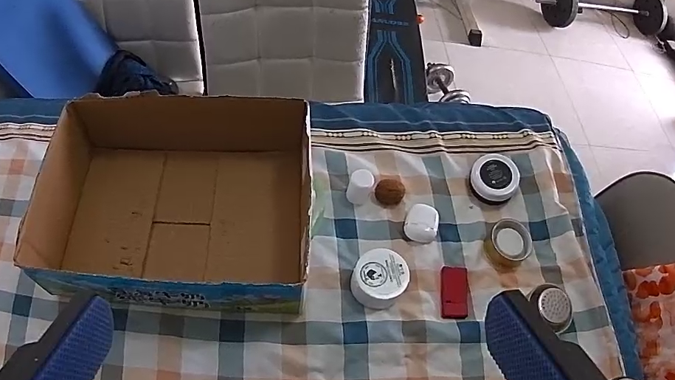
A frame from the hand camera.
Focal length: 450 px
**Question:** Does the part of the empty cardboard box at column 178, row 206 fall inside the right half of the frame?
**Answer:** no

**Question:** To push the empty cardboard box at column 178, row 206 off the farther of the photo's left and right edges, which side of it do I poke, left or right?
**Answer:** left

